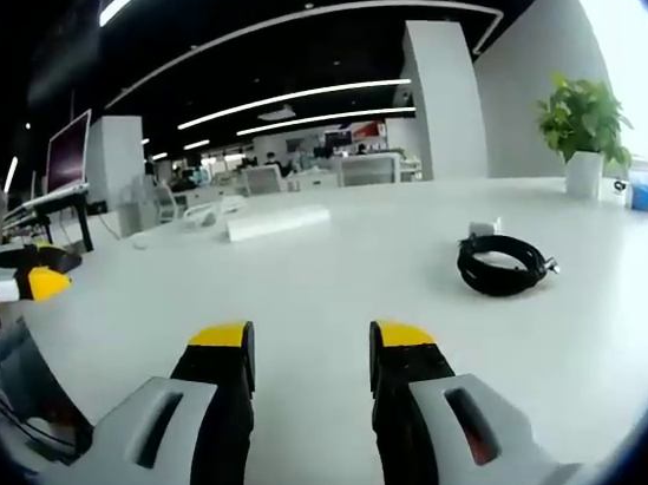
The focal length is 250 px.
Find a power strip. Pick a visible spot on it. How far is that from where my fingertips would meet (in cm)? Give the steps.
Where the fingertips would meet: at (334, 320), depth ≈ 12.8 cm
Power strip: at (277, 221), depth ≈ 47.6 cm
Forward = object depth − fingertip depth = 47.6 − 12.8 = 34.8 cm
Right of the fingertips ≈ -7.9 cm
Down from the fingertips ≈ -4.9 cm
Total distance = √(forward² + right² + down²) = √(34.8² + (-7.9)² + (-4.9)²) = 36.0 cm
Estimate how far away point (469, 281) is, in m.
0.19
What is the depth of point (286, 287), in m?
0.26
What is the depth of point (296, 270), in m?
0.29
